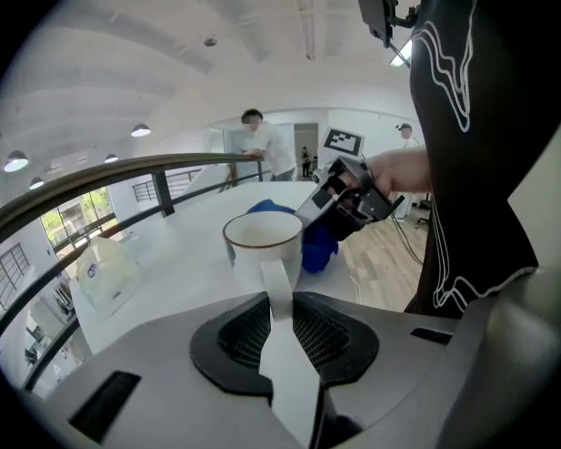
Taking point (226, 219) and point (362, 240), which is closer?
point (226, 219)

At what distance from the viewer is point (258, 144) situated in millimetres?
1409

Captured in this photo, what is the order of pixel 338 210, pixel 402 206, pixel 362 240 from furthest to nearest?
pixel 402 206 → pixel 362 240 → pixel 338 210

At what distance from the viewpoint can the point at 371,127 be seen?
8.515 feet

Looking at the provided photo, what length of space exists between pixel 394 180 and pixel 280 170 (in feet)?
5.386

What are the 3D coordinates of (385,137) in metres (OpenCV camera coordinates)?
(2.584, -2.155, 2.606)

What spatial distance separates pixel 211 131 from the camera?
3.293m

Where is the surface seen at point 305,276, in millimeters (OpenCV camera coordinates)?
(39, 79, 199)

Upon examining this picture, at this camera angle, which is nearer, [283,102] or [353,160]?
[353,160]

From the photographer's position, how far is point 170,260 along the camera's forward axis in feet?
0.757

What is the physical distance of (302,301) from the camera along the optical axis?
0.086 meters

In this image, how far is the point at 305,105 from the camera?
2598mm

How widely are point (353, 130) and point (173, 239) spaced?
12.800 ft

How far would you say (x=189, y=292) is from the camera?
166mm

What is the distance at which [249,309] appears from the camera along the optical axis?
7.5 centimetres

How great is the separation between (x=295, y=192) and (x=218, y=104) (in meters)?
3.782

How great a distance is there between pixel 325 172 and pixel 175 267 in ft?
0.998

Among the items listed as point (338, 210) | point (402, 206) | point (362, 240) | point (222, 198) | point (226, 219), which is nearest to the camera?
point (338, 210)

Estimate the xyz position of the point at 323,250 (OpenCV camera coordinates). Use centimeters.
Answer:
(6.1, 3.6, 19.0)

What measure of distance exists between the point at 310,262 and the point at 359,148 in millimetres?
191

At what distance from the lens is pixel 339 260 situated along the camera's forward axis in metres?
0.228

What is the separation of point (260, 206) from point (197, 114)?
173.29 inches
